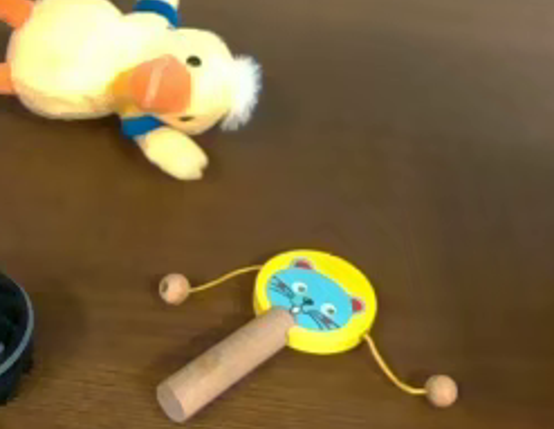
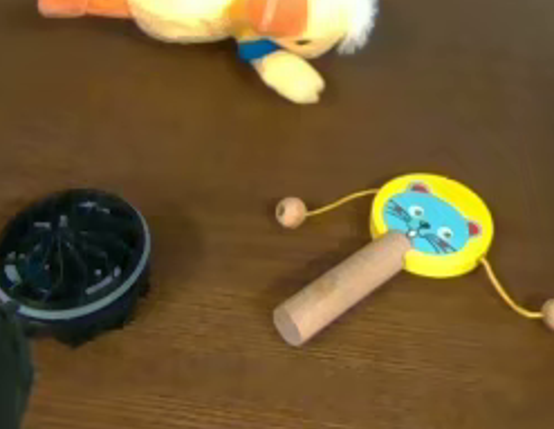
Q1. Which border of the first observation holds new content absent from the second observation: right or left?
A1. right

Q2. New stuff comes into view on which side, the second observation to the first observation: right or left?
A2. right

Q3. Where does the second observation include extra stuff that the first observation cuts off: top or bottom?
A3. bottom

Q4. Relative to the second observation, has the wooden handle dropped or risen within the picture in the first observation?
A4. dropped

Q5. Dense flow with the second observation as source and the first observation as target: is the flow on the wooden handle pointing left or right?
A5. left

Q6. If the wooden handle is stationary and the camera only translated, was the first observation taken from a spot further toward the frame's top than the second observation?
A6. yes

